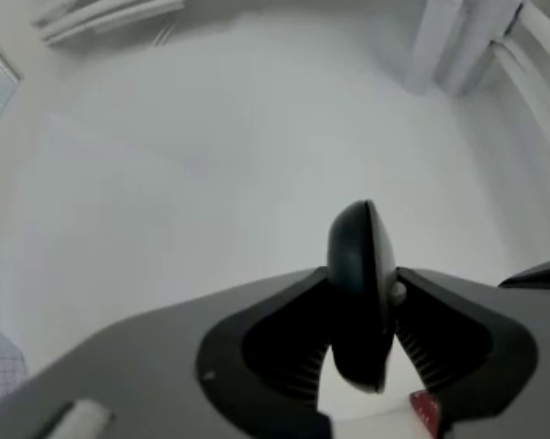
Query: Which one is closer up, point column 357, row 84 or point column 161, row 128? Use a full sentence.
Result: When point column 357, row 84 and point column 161, row 128 are compared by distance to the camera, the closer is point column 357, row 84.
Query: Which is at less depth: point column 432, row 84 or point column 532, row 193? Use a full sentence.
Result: From the camera's viewpoint, the closer of point column 432, row 84 and point column 532, row 193 is point column 532, row 193.
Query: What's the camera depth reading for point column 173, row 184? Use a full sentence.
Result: Point column 173, row 184 has a depth from the camera of 101.8 centimetres.
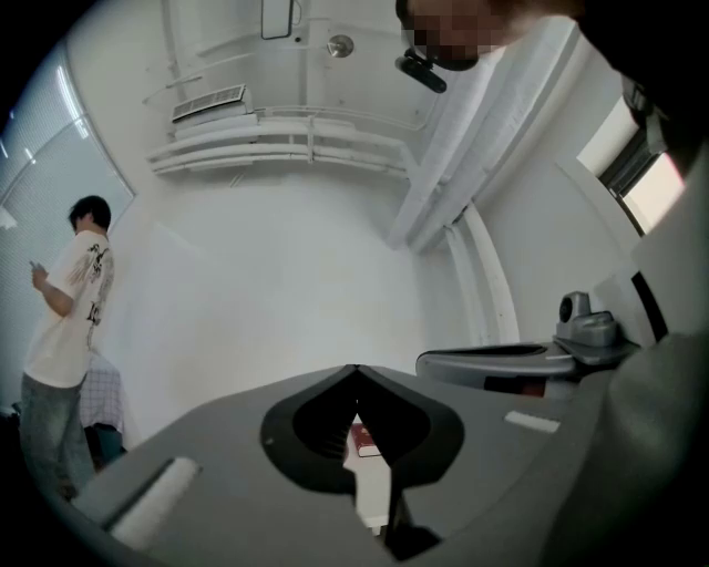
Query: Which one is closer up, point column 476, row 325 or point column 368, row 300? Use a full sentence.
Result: When point column 476, row 325 and point column 368, row 300 are compared by distance to the camera, the closer is point column 476, row 325.
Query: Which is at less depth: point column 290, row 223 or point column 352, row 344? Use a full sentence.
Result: From the camera's viewpoint, the closer of point column 290, row 223 and point column 352, row 344 is point column 352, row 344.
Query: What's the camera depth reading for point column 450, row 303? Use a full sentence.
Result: Point column 450, row 303 has a depth from the camera of 117.5 centimetres.
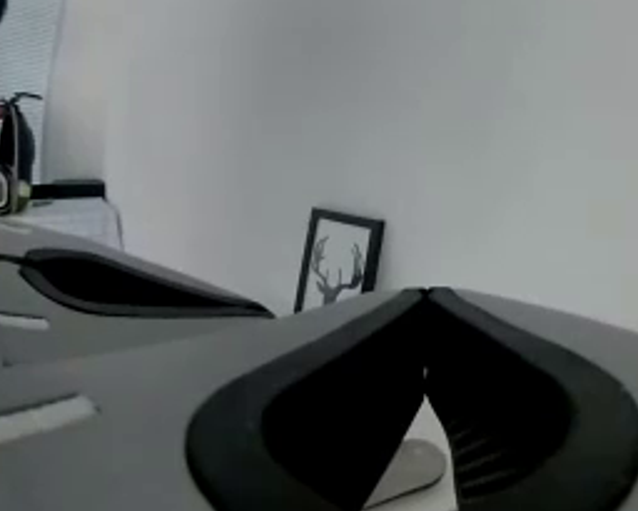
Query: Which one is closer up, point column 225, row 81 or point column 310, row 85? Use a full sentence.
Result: When point column 225, row 81 and point column 310, row 85 are compared by distance to the camera, the closer is point column 310, row 85.
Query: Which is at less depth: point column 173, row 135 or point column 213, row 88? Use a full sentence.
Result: From the camera's viewpoint, the closer of point column 173, row 135 and point column 213, row 88 is point column 213, row 88.
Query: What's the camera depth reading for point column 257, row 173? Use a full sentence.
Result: Point column 257, row 173 has a depth from the camera of 81.5 centimetres.
